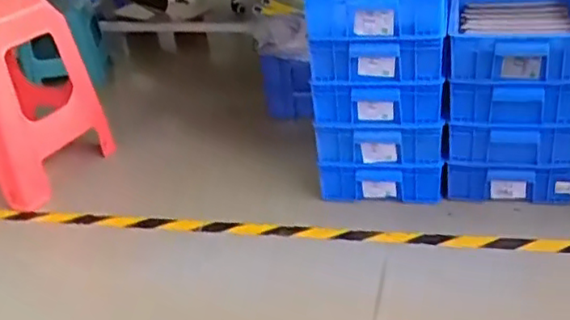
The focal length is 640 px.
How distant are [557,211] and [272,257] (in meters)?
0.643

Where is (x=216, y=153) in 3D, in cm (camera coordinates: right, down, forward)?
(-17.9, -1.6, 172.5)

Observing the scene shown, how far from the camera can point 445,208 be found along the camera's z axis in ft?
4.719

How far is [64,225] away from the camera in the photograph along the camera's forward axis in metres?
1.512

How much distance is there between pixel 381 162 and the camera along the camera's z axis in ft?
4.694

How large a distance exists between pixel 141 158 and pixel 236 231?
0.492 meters

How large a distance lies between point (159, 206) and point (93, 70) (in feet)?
2.069

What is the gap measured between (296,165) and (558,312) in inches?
27.70

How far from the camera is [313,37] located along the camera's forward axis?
129.1 centimetres

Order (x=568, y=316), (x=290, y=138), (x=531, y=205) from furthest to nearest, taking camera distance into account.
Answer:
(x=290, y=138)
(x=531, y=205)
(x=568, y=316)

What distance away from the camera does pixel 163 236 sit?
1458 mm

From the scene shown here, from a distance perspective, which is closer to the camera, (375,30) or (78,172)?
(375,30)

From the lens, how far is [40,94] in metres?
1.720

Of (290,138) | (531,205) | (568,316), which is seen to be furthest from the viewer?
(290,138)

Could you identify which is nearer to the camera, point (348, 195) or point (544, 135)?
point (544, 135)

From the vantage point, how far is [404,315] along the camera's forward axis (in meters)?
1.324

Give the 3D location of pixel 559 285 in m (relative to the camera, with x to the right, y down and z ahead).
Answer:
(0.552, 0.253, 1.246)

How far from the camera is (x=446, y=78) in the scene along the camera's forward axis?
1327 millimetres

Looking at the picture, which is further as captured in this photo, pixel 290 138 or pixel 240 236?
pixel 290 138

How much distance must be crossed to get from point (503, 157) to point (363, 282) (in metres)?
0.415

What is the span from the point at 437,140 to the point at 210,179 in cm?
61.7

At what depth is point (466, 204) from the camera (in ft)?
4.746

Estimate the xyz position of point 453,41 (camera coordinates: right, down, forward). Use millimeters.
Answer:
(343, -242, 1282)
